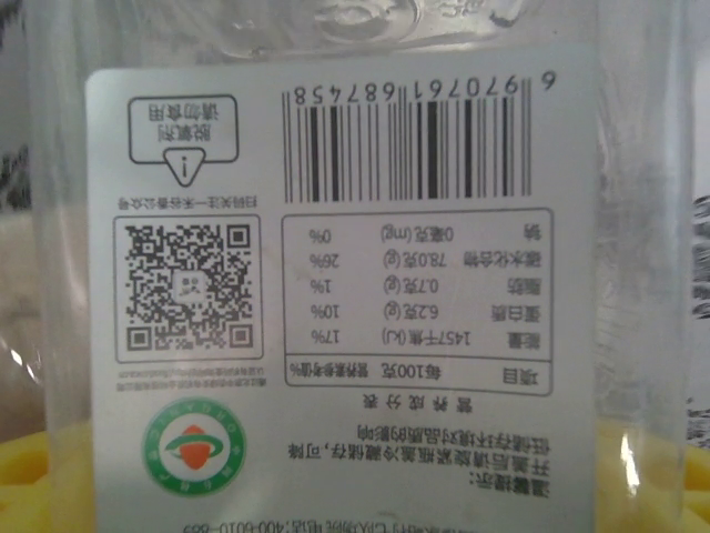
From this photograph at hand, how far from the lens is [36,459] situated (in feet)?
0.22

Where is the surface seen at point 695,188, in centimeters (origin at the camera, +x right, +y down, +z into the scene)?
(19.2, -4.5, 23.9)

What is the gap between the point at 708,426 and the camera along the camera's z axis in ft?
1.11

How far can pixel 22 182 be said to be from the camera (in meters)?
0.29

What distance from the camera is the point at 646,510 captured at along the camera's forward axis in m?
0.06

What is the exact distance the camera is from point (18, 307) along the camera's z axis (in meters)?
0.18

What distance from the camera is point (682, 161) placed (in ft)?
0.76

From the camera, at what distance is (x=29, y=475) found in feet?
0.21

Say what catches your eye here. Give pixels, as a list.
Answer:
- clear plastic bottle (355, 277)

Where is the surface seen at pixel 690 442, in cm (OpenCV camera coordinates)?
(27.8, 14.0, 35.0)

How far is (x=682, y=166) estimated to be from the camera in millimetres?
234
